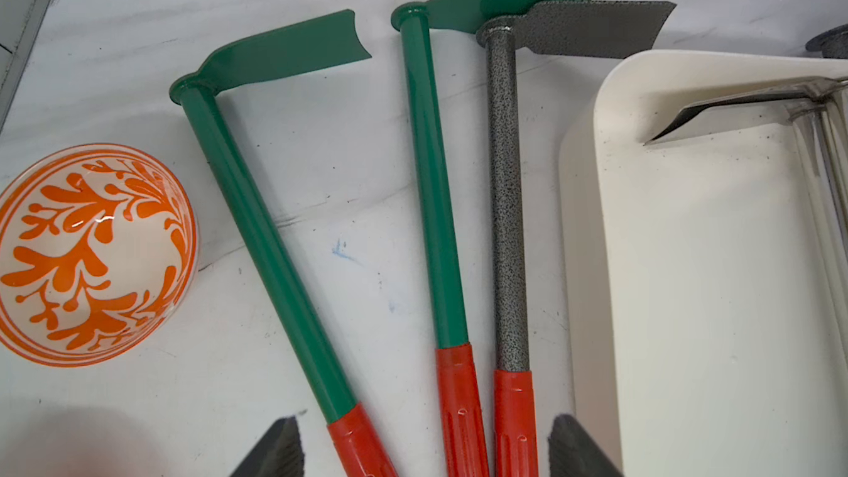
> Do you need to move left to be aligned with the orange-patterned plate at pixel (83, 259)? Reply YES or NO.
YES
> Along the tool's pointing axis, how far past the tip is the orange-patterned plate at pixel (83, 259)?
Roughly 15.5cm.
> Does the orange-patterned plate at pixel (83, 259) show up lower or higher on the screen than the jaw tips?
Higher.
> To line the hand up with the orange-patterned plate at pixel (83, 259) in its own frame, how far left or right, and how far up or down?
20.1cm left, 6.4cm down.
